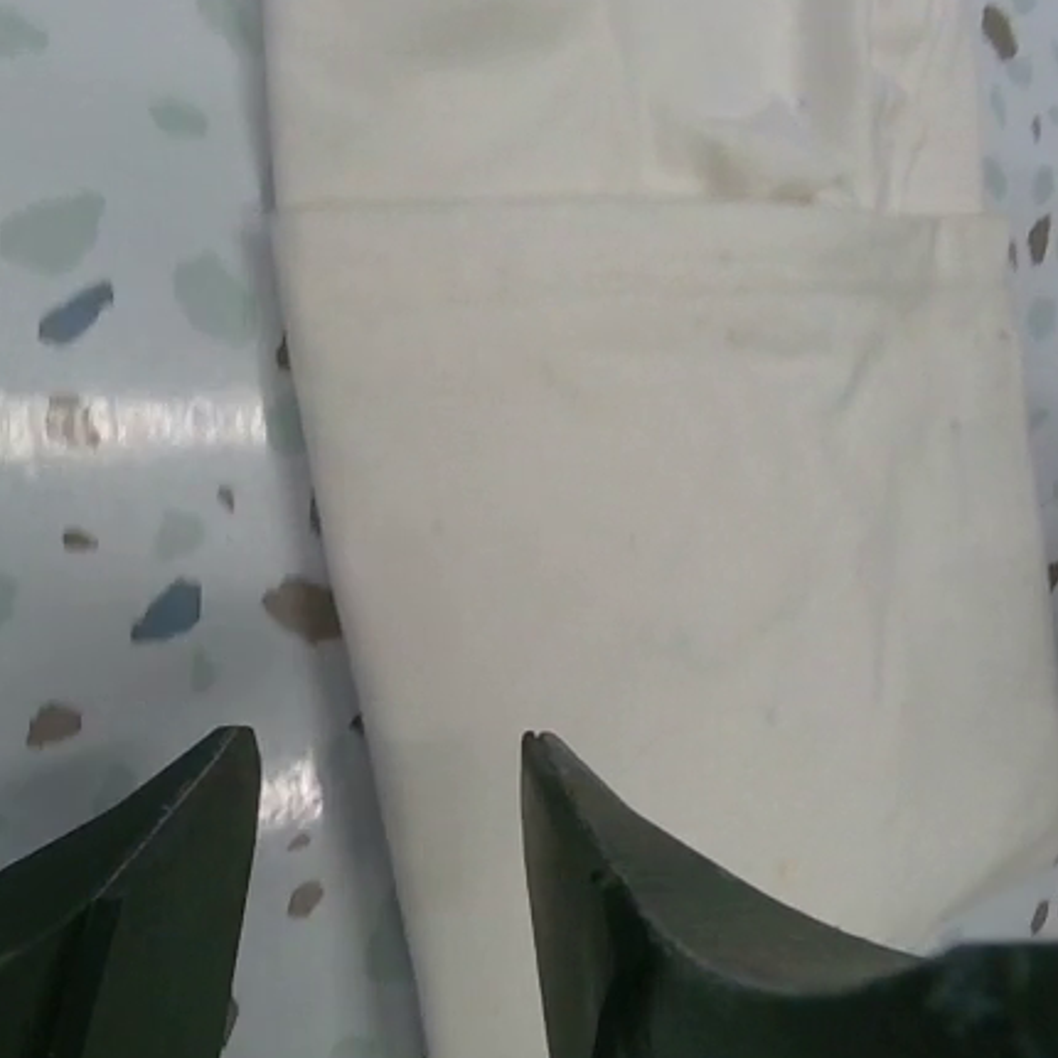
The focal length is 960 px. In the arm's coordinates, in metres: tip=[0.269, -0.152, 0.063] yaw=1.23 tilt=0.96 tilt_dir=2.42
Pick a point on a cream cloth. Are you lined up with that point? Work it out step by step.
Cream cloth: pixel (665, 434)
Going straight down, the gripper lands at: (270, 715)
Gap right in the image ≈ 0.105 m
Gap up in the image ≈ 0.068 m
Image right, in the arm's axes = (cos(yaw), sin(yaw)) = (cos(1.23), sin(1.23)) = (0.334, 0.942)
Image up, in the arm's axes = (-sin(yaw), cos(yaw)) = (-0.942, 0.334)
Move = gap right × image right + gap up × image up = 0.105 × (0.334, 0.942) + 0.068 × (-0.942, 0.334) = (-0.029, 0.122) m
New position = tip + move = (0.269, -0.152) + (-0.029, 0.122) = (0.240, -0.030) m
Distance to move = √((-0.029)² + 0.122²) = 0.125 m
Lined up (within 0.02 m)? 0.125 ≥ 0.02, so no
